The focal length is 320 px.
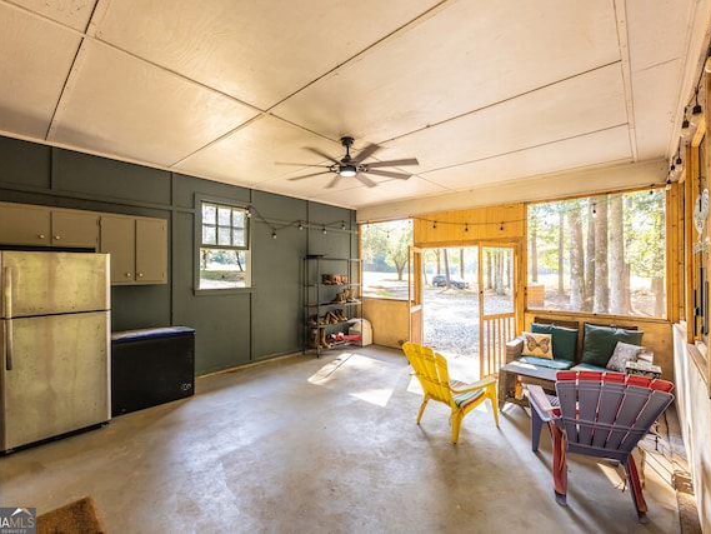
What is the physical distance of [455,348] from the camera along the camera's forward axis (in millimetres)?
6270

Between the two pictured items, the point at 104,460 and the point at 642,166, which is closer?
the point at 104,460

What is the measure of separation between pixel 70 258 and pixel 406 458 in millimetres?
3469

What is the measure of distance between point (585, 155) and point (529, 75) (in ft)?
6.99

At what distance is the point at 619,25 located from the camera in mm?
1701

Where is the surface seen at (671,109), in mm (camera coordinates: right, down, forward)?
(2548, -1269, 2571)

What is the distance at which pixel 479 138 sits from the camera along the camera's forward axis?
3.17m

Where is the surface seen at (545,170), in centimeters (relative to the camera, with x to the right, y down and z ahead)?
(252, -128, 424)

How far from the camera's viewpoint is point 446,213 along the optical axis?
18.5 feet

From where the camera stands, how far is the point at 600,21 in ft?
5.51

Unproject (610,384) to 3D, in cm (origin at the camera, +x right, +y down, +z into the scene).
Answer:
(162, 75, 203)

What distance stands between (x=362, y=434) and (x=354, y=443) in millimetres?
171

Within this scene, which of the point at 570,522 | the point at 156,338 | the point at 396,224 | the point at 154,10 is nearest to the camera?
the point at 154,10

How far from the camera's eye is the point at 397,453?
2.68 meters

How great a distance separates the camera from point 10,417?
2646mm

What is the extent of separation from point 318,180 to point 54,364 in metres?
3.55

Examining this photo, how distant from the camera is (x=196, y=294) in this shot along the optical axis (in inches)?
179

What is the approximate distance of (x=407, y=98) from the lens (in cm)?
242

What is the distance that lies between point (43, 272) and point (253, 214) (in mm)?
2762

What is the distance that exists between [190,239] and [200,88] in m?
2.65

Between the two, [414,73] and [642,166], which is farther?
[642,166]

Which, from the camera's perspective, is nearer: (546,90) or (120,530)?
(120,530)

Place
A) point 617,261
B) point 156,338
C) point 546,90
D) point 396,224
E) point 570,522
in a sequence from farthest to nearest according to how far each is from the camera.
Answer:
point 396,224 → point 617,261 → point 156,338 → point 546,90 → point 570,522
